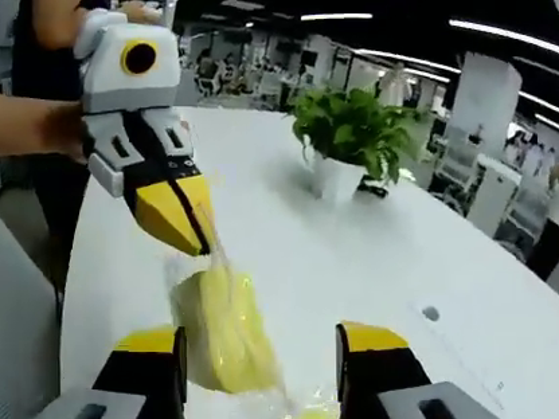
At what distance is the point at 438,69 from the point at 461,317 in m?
5.825

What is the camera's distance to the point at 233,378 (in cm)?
12.8

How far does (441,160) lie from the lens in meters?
2.956

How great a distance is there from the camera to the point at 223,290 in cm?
14.4

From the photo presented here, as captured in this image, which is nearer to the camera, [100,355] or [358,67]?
[100,355]

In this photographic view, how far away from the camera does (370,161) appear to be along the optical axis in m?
0.671

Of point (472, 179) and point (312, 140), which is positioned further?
point (472, 179)

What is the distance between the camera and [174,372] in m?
0.071

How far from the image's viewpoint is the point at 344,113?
65.5cm

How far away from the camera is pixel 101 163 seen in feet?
0.483

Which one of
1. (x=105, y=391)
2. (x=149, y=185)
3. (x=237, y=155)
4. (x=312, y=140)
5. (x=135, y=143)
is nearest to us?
(x=105, y=391)

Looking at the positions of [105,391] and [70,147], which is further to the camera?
[70,147]

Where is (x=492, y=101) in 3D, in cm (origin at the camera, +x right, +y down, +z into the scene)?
(388.5, -188.5, 378.0)

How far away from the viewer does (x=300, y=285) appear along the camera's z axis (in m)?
0.480

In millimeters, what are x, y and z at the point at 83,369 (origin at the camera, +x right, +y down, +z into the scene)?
(-234, 201, 245)

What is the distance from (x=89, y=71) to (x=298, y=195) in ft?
2.227

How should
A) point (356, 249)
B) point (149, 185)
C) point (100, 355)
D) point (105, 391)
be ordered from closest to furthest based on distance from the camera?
point (105, 391), point (149, 185), point (100, 355), point (356, 249)

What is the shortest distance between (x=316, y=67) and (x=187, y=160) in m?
6.348

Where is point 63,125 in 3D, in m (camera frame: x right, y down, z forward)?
(-0.194, -0.076, 0.195)

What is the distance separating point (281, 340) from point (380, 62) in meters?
6.306

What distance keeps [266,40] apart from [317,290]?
650.9 cm

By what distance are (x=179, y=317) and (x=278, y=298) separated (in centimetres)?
30.8

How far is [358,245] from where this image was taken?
62.7cm
